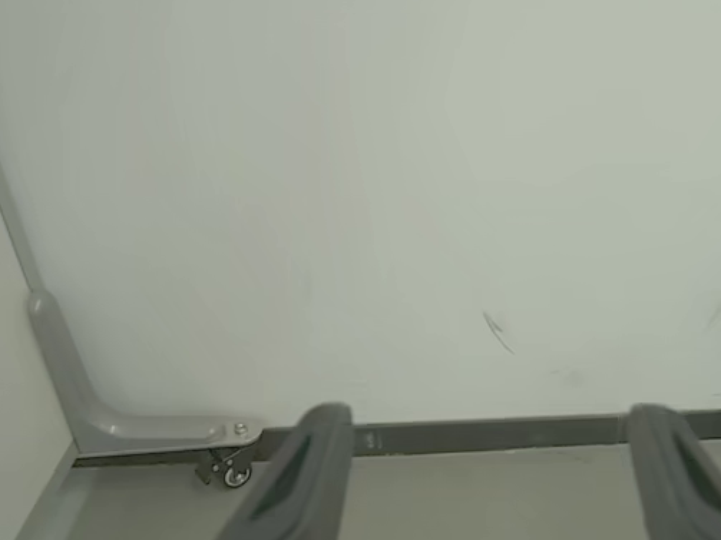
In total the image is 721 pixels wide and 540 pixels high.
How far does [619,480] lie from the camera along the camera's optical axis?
802 millimetres

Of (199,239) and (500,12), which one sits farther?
(199,239)

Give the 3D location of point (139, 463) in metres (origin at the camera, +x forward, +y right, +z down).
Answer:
(0.924, -0.269, 0.242)

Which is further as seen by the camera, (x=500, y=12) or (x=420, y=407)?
(x=420, y=407)

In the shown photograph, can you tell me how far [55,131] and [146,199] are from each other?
103 mm

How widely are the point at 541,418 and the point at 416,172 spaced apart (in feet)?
1.180

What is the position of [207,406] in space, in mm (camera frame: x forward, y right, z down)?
(899, -183, 167)

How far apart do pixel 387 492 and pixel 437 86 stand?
0.468 m

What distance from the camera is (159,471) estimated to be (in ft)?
3.008

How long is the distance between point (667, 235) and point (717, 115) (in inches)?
5.46

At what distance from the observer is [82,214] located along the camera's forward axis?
800mm

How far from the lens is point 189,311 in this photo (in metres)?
0.842

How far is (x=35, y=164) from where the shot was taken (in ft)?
2.557

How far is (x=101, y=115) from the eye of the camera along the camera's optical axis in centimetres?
75.2

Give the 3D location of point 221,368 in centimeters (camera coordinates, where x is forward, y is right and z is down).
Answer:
(87.5, -16.1, 11.9)

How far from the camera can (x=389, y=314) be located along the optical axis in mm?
825

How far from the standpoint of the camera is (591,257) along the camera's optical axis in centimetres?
76.8

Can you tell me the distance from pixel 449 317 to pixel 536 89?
27.5 cm

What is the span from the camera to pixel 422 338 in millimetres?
836

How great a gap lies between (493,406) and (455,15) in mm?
461

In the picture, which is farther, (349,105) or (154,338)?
(154,338)
